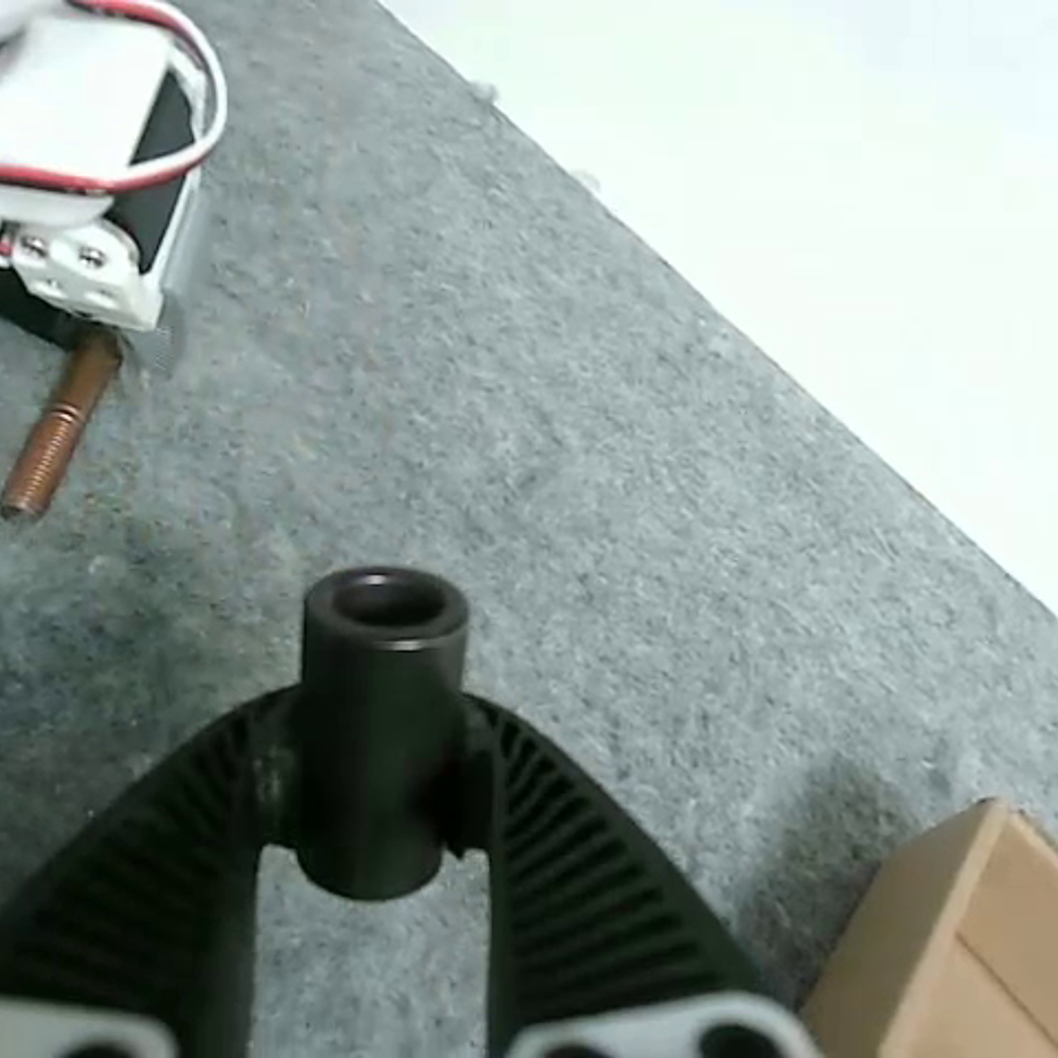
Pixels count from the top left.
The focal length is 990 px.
Q: Width of the black sleeve at (380, 724) greater than 0.3 in?
A: yes
Q: I'm wondering how far the black sleeve at (380, 724) is from the cardboard box at (979, 937). Report lengths in inches.
A: Straight line: 9.3 in.
Q: Can you tell how far the cardboard box at (979, 937) is from the camera (inches)?
A: The camera is 10.6 in from the cardboard box at (979, 937).
Q: Work out how long the black sleeve at (380, 724) is. Report lengths in inches.
A: 1.6 in, roughly.
Q: Depth reading at the black sleeve at (380, 724) (inches)?
A: I'd say 4.5 in.
